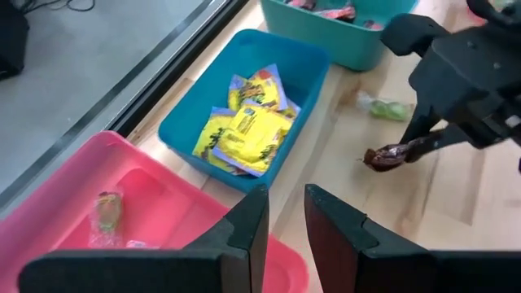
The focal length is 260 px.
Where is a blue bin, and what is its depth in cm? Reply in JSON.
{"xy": [256, 49], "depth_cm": 34.9}
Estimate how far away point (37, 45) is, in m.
1.87
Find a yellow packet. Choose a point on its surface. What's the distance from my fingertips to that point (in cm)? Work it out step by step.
Where the fingertips would meet: at (287, 195), depth ≈ 11.0 cm
Yellow packet: at (248, 143), depth ≈ 30.0 cm
Ahead = object depth - fingertip depth = 30.0 - 11.0 = 19.0 cm
Right of the fingertips ≈ -2.6 cm
Down from the fingertips ≈ -2.5 cm
Total distance = √(ahead² + right² + down²) = √(19.0² + (-2.6)² + (-2.5)²) = 19.3 cm
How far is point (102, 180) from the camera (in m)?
0.31
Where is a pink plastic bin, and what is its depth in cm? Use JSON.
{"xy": [171, 214], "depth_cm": 29.2}
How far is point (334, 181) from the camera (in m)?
0.29
